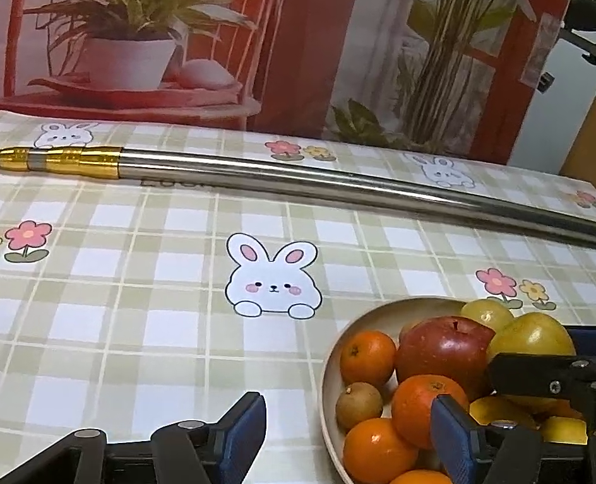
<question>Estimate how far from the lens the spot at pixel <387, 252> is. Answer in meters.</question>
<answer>about 0.409 meters</answer>
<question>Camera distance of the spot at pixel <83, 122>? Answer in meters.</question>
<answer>about 0.534 meters</answer>
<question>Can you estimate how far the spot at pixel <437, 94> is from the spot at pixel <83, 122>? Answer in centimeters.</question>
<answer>about 56.8 centimeters</answer>
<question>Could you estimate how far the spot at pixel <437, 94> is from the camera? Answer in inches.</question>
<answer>about 30.4 inches</answer>
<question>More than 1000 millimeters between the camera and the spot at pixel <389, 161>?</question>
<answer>no</answer>
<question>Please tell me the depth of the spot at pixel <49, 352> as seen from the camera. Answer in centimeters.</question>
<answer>about 26.2 centimeters</answer>
